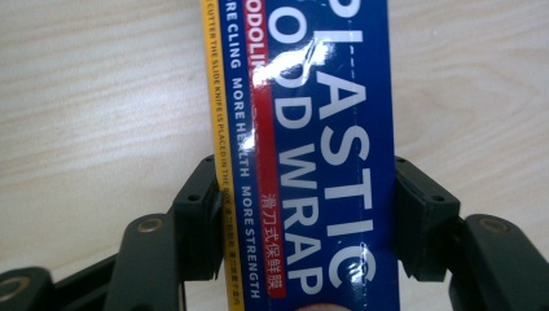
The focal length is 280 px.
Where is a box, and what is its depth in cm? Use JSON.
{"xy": [298, 64], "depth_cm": 7.8}
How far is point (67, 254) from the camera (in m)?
0.119
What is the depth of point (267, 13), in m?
0.075
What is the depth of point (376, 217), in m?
0.084
